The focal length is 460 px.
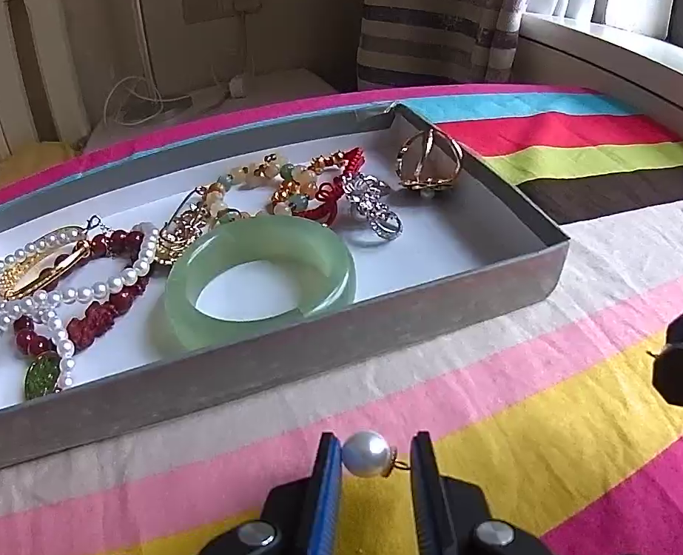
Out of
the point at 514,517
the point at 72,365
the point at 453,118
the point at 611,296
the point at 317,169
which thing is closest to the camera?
the point at 514,517

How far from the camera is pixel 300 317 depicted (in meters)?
0.155

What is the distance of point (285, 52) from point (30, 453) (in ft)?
3.429

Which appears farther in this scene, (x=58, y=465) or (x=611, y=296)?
(x=611, y=296)

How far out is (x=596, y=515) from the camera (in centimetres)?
11.3

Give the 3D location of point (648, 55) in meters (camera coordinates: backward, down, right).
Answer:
(-0.407, -0.282, 0.354)

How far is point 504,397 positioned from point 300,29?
1044mm

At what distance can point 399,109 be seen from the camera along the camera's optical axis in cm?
28.7

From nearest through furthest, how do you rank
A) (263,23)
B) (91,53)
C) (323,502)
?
(323,502) → (91,53) → (263,23)

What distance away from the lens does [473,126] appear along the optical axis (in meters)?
0.343

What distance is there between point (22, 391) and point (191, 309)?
9.0 cm

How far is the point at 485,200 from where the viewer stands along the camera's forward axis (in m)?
0.221

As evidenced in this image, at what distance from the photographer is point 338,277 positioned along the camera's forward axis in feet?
0.570

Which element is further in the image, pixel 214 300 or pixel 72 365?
pixel 214 300

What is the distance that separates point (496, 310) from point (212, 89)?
92.8 centimetres

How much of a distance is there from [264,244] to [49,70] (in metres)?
0.927

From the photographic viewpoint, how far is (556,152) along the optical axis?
31.0 centimetres

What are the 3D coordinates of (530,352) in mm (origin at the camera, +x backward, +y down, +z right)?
(-167, 28, 75)

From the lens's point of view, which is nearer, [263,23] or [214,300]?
[214,300]

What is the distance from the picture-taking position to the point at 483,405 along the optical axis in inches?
5.90

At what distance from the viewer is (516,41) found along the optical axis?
21.58 inches

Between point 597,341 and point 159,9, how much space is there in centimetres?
103.9

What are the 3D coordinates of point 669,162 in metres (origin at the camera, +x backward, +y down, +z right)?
(-0.319, -0.113, 0.284)
